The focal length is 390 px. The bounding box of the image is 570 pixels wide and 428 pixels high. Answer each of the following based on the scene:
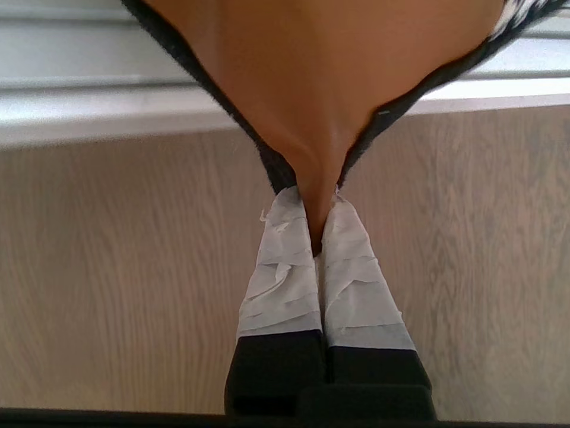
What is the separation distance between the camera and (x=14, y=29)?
22.6 centimetres

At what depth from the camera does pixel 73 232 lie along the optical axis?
0.32 metres

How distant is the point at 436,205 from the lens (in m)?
0.49

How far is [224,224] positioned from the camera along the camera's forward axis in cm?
37.8

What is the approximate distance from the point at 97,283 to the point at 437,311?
16.90 inches

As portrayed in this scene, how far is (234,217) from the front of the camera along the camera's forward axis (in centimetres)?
38.1

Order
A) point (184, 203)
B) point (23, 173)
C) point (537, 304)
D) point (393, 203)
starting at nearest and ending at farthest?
point (23, 173) < point (184, 203) < point (393, 203) < point (537, 304)

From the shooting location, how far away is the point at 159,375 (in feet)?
1.24

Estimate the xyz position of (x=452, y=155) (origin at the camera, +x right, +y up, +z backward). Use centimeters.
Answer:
(21.0, 7.3, -48.9)

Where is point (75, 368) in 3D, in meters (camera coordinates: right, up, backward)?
(-0.192, -0.142, -0.342)

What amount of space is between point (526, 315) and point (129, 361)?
1.944ft

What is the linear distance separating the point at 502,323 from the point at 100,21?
0.64 metres

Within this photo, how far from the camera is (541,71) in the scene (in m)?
0.43

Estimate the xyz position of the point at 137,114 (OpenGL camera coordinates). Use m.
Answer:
(-0.103, 0.070, -0.266)

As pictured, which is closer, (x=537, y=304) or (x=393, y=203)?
(x=393, y=203)

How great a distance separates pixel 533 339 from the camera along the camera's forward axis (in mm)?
640

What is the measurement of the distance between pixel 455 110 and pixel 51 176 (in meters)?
0.44

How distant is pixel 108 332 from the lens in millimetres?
348

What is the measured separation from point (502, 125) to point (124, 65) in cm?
47.4

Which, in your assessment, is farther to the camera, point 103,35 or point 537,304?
point 537,304

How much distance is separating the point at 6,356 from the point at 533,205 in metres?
0.67

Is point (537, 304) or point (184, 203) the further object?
point (537, 304)

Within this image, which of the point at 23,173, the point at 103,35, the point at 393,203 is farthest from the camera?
the point at 393,203
